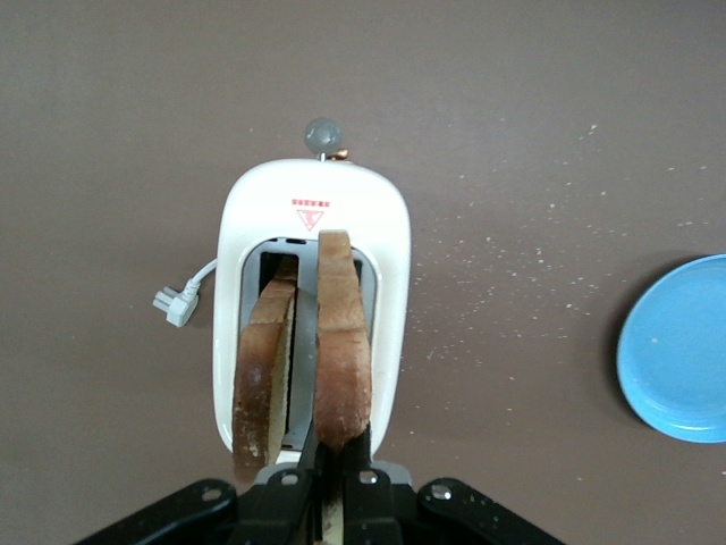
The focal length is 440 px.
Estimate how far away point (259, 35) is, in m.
0.41
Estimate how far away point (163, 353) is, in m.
0.46
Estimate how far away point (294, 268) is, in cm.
30.9
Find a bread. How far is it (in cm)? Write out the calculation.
Position in the image: (342, 403)
Edge pixels: (317, 341), (368, 341)
Size in pixels = 368 - 317 = 51 px
Real size ≈ 1.6 cm
Depth = focal length × real size / size in pixels = 440 × 1.6 / 51 = 13.8 cm
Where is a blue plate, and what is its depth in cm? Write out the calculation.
Position in the image: (672, 346)
Edge pixels: (671, 271), (671, 436)
Size in pixels = 436 - 271 = 165 px
Real size ≈ 17.2 cm
Depth = focal length × real size / size in pixels = 440 × 17.2 / 165 = 45.9 cm
